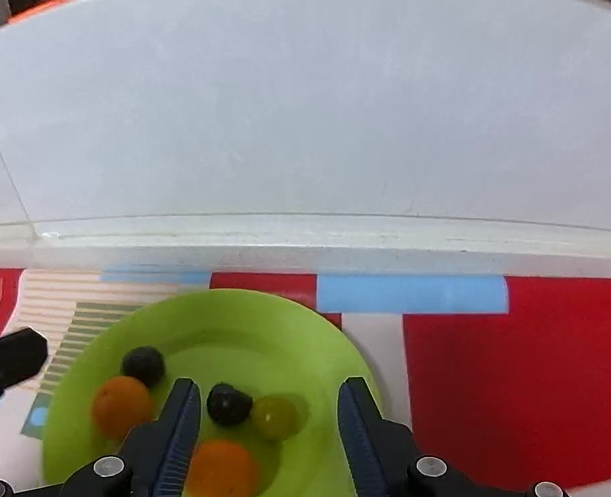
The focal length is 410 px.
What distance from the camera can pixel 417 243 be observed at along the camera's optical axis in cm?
31.0

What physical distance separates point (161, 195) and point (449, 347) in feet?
0.820

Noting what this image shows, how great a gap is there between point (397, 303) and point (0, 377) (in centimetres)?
27.1

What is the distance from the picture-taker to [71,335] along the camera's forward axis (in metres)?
0.298

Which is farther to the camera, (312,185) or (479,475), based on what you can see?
(312,185)

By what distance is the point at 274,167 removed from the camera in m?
0.291

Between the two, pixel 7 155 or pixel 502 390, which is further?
pixel 7 155

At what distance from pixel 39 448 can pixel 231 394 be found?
152mm

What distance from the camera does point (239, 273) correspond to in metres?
0.330

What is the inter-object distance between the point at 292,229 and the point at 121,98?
163 mm

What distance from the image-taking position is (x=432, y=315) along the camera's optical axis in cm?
30.5

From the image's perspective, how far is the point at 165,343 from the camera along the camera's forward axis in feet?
0.922

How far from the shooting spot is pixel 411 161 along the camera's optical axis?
281 millimetres

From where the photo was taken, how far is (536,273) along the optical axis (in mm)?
311

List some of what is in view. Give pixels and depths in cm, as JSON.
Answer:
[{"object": "yellow-green fruit", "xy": [277, 417], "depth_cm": 22.0}, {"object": "green plate", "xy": [317, 353], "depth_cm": 26.9}, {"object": "colourful mat", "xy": [517, 387], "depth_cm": 25.3}]

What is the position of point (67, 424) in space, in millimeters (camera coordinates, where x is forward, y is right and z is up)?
(220, -156, -115)

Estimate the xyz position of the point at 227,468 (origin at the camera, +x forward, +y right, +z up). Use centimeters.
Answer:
(18.3, -3.8, -11.1)

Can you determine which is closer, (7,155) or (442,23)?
(442,23)
